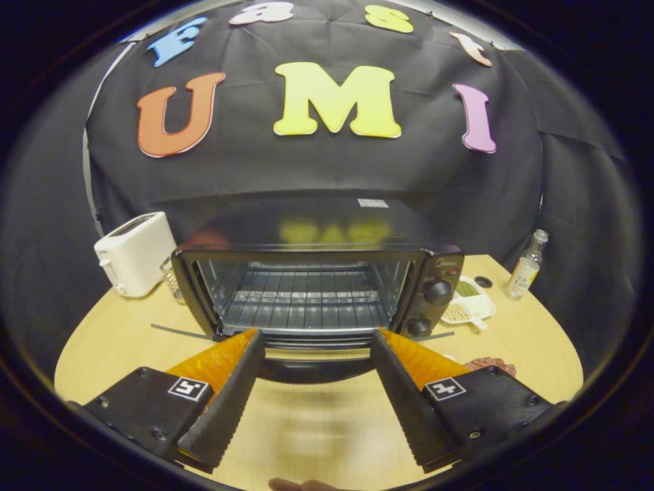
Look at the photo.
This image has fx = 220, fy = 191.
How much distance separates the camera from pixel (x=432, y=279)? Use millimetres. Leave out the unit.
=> 222
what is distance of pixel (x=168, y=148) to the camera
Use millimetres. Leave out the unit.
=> 455
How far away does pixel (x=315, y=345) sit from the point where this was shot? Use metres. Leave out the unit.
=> 0.281
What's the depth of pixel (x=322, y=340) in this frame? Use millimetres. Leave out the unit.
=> 286
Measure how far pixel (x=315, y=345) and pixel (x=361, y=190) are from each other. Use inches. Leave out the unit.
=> 18.5
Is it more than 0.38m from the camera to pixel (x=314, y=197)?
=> yep
